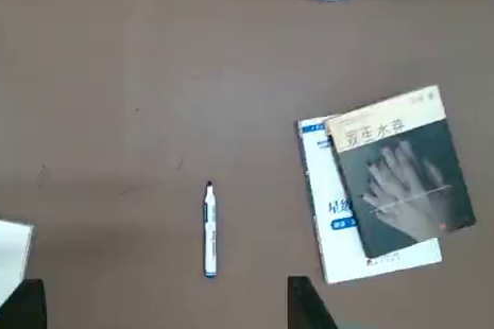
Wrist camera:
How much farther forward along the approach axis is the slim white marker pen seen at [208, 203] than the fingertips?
about 423 millimetres
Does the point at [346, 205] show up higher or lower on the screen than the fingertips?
higher
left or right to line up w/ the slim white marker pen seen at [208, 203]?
right
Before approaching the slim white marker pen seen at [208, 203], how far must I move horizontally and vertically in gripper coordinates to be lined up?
30 millimetres to the right / 91 millimetres down
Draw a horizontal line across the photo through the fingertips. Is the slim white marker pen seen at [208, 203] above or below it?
above
